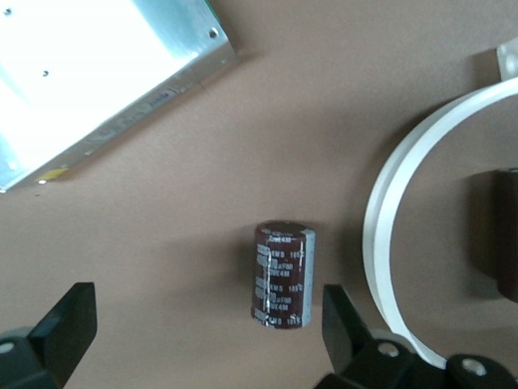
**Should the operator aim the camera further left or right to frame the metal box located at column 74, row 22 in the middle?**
left

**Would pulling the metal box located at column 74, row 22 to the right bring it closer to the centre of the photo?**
yes

